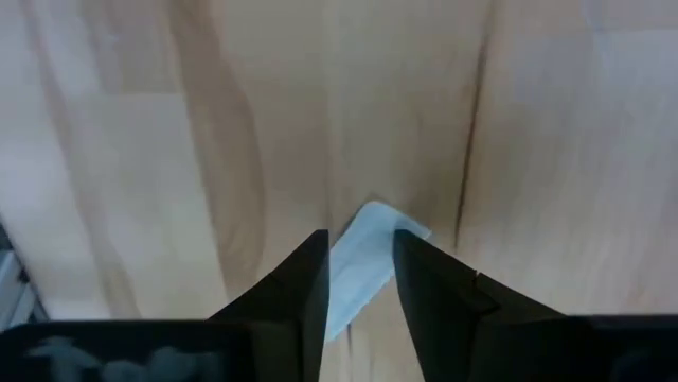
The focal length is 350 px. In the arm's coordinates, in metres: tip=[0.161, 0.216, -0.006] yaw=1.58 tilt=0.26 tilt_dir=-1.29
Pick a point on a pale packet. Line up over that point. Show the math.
Pale packet: at (360, 260)
Going straight down, the gripper lands at: (371, 249)
Gap right in the image ≈ -0.003 m
Gap up in the image ≈ -0.005 m
Image right, in the arm's axes = (cos(yaw), sin(yaw)) = (cos(1.58), sin(1.58)) = (-0.009, 1.000)
Image up, in the arm's axes = (-sin(yaw), cos(yaw)) = (-1.000, -0.009)
Move = gap right · image right + gap up · image up = -0.003 · (-0.009, 1.000) + (-0.005) · (-1.000, -0.009) = (0.005, -0.003) m
New position = tip + move = (0.161, 0.216) + (0.005, -0.003) = (0.166, 0.213) m
Distance to move = √(0.005² + (-0.003)²) = 0.006 m
Lined up already (within 0.02 m)? 0.006 < 0.02, so yes
